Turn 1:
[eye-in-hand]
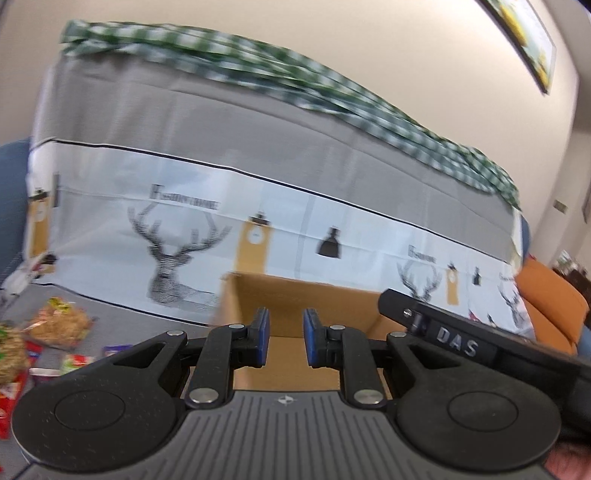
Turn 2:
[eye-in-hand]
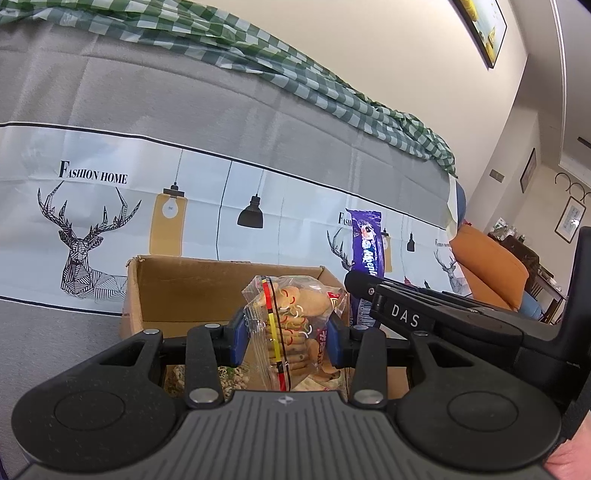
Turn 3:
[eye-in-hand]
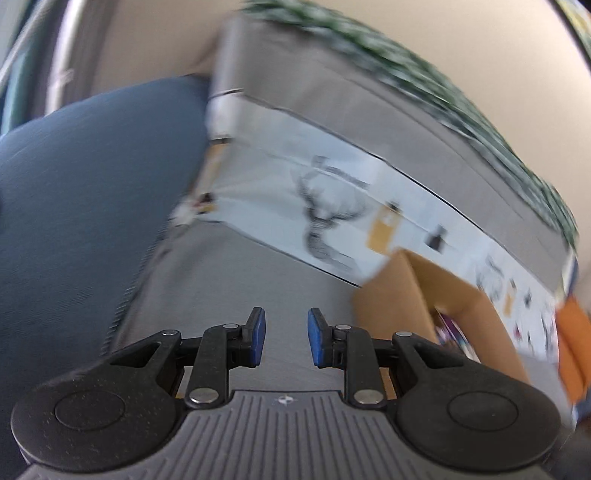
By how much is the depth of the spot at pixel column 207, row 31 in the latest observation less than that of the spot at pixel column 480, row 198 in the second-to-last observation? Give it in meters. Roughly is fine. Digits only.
2.10
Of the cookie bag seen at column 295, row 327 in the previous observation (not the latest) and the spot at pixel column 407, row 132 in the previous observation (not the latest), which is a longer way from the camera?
spot at pixel column 407, row 132 in the previous observation (not the latest)
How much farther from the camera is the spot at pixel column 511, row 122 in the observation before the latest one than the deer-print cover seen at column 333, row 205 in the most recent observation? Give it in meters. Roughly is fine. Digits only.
1.62
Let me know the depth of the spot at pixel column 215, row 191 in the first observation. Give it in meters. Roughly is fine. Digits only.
0.51
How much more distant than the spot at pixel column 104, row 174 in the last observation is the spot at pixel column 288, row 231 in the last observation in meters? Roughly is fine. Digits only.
0.38
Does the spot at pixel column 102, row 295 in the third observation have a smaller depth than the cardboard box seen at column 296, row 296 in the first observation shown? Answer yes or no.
Yes.
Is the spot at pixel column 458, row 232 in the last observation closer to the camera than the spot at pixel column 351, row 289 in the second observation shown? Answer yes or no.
No.
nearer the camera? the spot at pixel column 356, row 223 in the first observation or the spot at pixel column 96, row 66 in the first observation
spot at pixel column 96, row 66 in the first observation
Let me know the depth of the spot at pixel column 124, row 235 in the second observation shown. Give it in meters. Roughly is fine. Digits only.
0.41
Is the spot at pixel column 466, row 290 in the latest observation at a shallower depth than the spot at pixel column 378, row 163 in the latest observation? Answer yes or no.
Yes.
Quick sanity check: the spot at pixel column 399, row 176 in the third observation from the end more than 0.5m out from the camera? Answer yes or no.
Yes.
